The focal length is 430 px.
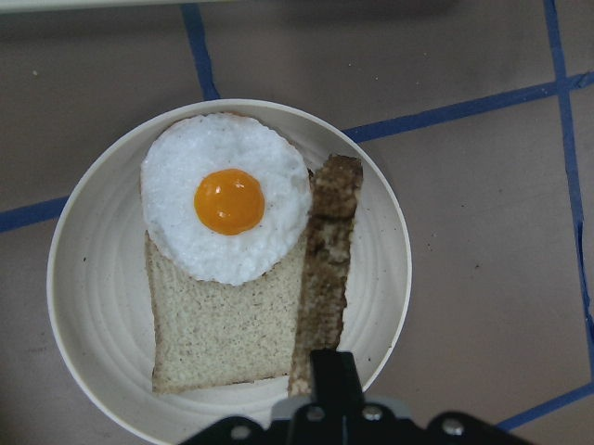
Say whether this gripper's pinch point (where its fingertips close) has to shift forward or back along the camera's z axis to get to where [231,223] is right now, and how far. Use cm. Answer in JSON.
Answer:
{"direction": "forward", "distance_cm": 6.5}

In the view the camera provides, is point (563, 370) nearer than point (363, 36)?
No

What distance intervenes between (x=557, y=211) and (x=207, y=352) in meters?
0.264

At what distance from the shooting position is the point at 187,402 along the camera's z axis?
0.251 m

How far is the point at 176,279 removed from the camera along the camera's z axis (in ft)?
0.760

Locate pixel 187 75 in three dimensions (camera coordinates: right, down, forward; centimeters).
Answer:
(-6.2, -8.3, 24.3)

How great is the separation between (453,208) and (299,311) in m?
0.162

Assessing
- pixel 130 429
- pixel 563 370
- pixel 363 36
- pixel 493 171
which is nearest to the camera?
pixel 130 429

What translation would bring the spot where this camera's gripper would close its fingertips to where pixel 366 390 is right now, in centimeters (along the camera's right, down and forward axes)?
(3.3, 5.6, 13.0)

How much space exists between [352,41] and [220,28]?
3.13 inches

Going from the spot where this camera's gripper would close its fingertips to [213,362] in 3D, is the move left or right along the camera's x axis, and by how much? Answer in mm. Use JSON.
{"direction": "left", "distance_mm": 60}

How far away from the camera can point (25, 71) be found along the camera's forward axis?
0.224 metres

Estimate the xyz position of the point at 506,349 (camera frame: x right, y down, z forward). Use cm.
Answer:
(15.2, 9.3, 31.5)

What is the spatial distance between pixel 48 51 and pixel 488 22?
0.268 m

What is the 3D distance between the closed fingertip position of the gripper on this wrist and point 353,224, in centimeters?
6.1

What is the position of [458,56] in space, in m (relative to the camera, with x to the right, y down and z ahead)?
(0.104, -0.109, 0.283)

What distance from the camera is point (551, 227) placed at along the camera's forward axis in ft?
1.034

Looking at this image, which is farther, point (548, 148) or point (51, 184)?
point (548, 148)

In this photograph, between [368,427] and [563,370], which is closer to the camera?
[368,427]

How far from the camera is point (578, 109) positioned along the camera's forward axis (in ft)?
1.020

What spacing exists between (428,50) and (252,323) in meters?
0.203

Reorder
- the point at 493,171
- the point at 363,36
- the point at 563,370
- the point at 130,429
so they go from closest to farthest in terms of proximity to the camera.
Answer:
the point at 130,429, the point at 363,36, the point at 493,171, the point at 563,370

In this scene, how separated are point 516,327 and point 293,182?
206mm

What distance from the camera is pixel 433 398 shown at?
304mm

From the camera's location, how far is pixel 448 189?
0.954 ft

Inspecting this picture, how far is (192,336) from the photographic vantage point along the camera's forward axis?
237mm

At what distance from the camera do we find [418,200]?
0.286 metres
